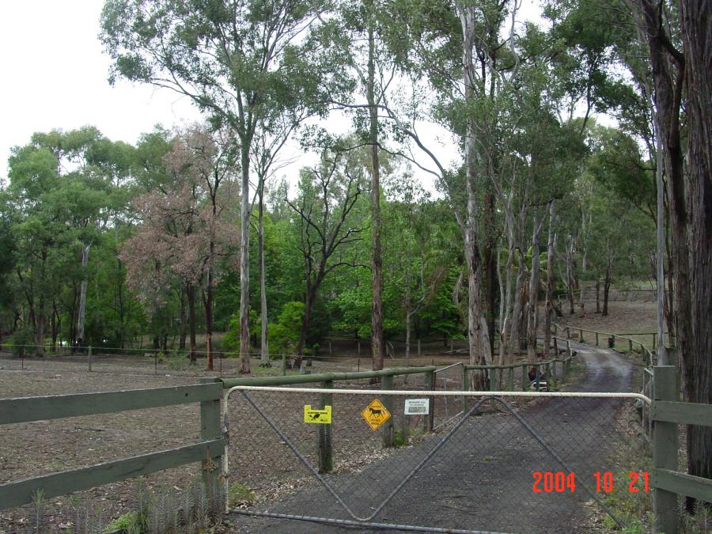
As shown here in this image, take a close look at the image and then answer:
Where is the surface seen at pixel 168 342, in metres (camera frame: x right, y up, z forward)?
(-22.65, -9.19, 75.44)

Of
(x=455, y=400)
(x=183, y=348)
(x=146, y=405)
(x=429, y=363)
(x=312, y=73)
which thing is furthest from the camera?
(x=183, y=348)

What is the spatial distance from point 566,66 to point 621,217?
31.6 metres

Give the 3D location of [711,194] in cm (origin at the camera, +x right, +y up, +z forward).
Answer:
(384, 79, 672)

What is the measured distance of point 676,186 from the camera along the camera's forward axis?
1084 cm

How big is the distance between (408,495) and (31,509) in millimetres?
3705

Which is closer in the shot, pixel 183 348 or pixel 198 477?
pixel 198 477

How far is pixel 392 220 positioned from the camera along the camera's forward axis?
27.6 metres

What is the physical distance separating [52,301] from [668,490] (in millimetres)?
50652

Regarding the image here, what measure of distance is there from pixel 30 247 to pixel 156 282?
9.78 m

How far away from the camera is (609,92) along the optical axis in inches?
1152

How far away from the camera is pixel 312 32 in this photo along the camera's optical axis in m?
30.9

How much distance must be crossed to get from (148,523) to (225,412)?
4.40 feet

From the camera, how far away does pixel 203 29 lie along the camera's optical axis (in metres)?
33.1

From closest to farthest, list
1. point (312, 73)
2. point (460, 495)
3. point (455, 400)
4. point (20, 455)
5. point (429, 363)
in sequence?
point (460, 495)
point (20, 455)
point (455, 400)
point (312, 73)
point (429, 363)

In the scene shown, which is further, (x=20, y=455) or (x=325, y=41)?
(x=325, y=41)

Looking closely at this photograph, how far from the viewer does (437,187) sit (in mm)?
22969

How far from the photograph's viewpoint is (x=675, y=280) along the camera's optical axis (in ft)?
43.8

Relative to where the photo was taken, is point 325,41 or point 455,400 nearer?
point 455,400

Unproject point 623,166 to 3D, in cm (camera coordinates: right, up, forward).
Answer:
(1379, 519, 3219)

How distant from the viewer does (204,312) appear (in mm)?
60812

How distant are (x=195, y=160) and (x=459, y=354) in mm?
25760

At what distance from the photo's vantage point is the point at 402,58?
22.9m
